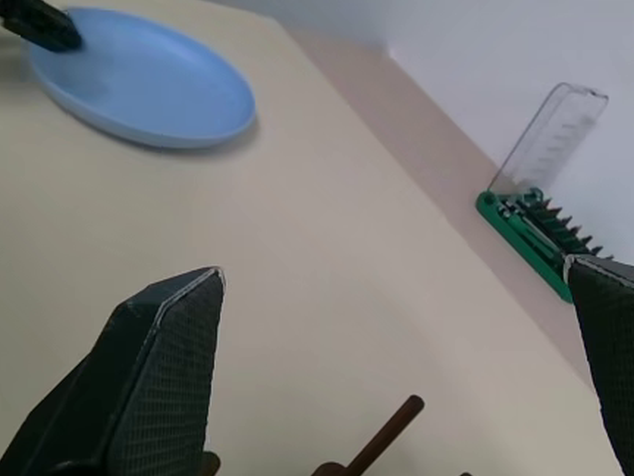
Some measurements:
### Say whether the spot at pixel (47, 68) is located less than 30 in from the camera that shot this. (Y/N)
Y

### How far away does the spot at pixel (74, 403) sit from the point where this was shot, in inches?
approximately 2.5 in

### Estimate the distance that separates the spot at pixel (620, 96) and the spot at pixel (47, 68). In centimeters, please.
approximately 55.2 cm

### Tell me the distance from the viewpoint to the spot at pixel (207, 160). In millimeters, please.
approximately 464 mm

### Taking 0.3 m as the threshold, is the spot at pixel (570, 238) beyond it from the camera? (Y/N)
Y

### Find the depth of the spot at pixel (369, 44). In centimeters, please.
approximately 87.9 cm

